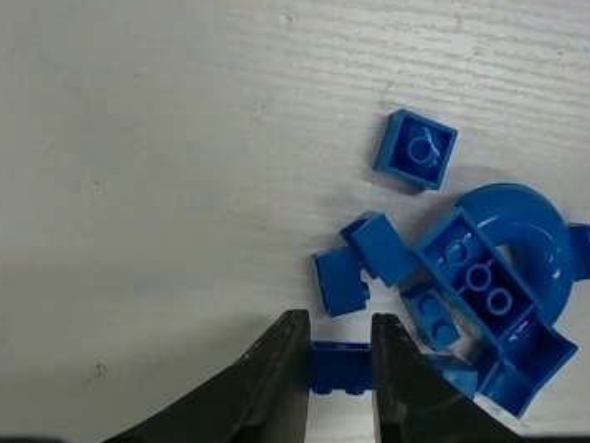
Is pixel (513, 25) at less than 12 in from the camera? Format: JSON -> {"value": true}
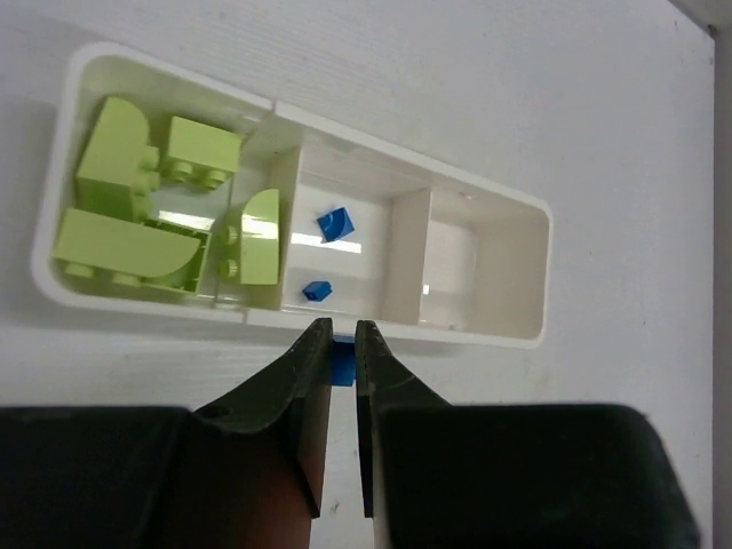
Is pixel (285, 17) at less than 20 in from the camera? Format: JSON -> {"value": true}
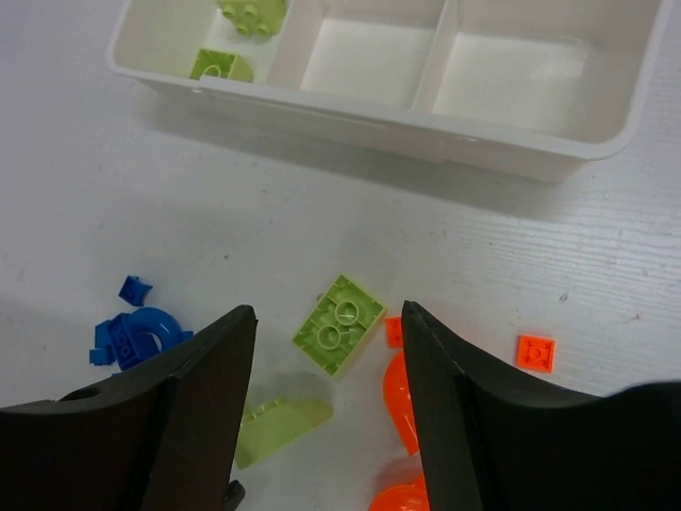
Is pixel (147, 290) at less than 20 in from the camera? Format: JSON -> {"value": true}
